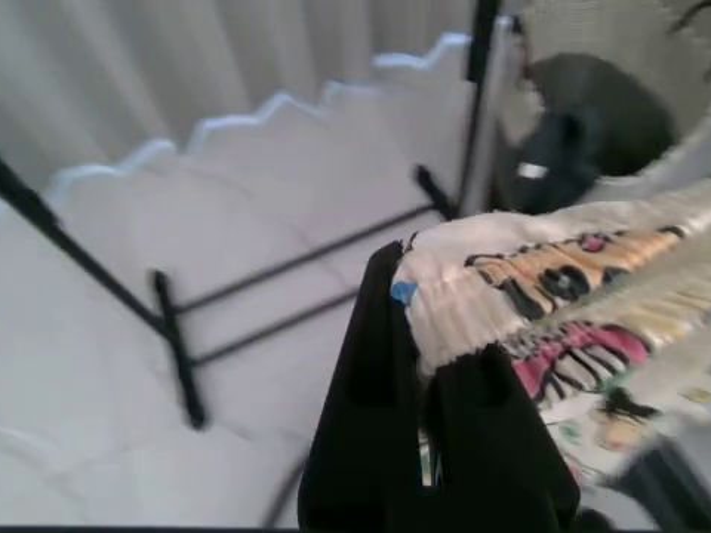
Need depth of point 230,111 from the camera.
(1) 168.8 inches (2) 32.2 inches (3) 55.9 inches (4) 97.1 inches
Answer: 3
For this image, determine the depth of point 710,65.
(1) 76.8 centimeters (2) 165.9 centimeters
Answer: 1
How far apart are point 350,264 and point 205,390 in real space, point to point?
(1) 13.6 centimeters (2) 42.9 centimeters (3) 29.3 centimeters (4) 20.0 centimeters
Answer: 2
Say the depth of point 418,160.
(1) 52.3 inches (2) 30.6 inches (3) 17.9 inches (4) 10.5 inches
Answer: 1
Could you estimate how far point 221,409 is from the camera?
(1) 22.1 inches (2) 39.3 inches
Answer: 2
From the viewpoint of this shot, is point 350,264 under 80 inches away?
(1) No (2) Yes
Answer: 2
